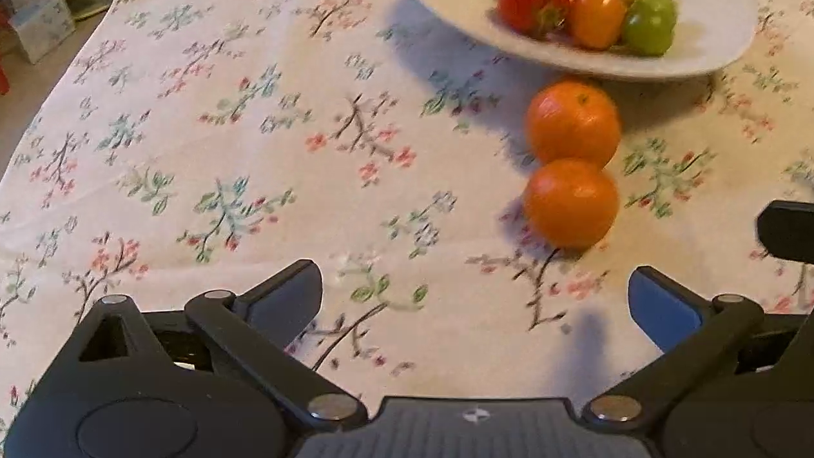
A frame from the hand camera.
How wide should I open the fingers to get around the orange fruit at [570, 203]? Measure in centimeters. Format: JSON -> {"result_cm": 3.6}
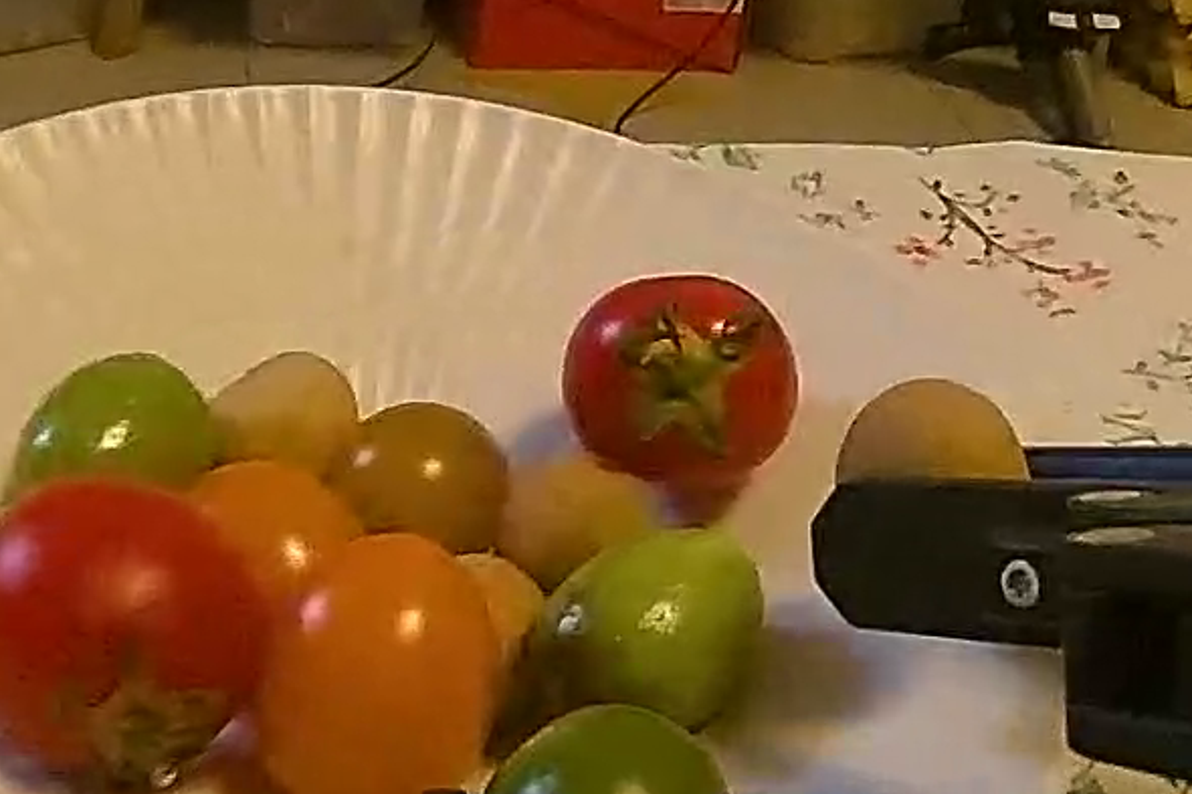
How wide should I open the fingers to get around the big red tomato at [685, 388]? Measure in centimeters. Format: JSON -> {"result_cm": 3.6}
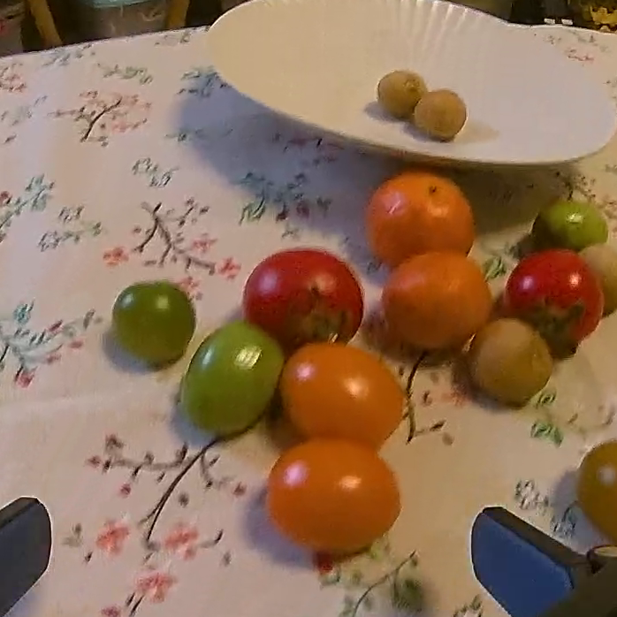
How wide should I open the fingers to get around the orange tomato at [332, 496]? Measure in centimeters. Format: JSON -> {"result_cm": 3.5}
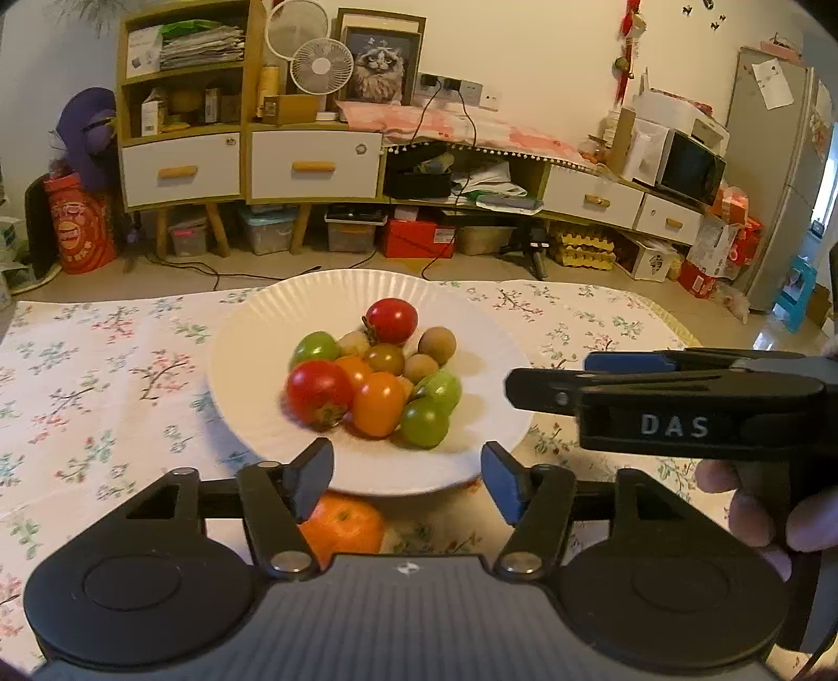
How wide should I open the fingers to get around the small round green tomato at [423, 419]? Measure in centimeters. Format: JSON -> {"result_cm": 2.8}
